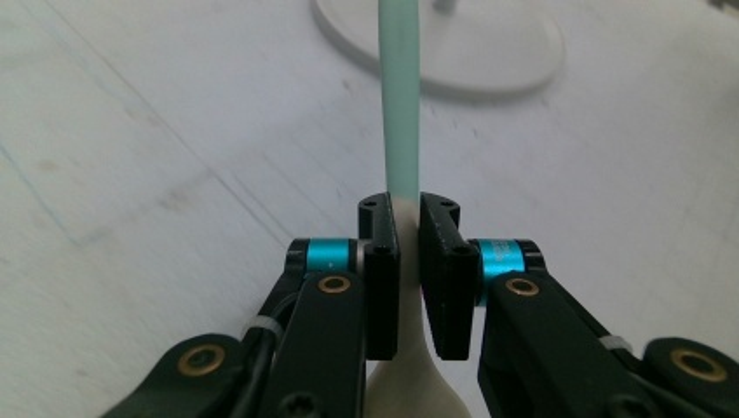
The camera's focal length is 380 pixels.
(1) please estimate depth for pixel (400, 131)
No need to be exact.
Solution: 0.10 metres
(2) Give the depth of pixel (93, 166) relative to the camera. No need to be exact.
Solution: 0.18 metres
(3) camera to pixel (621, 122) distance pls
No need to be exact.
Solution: 0.28 metres
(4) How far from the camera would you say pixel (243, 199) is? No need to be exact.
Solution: 0.18 metres
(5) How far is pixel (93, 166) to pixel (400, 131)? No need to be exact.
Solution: 0.16 metres
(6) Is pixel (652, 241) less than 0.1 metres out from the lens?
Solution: no
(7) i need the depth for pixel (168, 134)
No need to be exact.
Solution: 0.20 metres
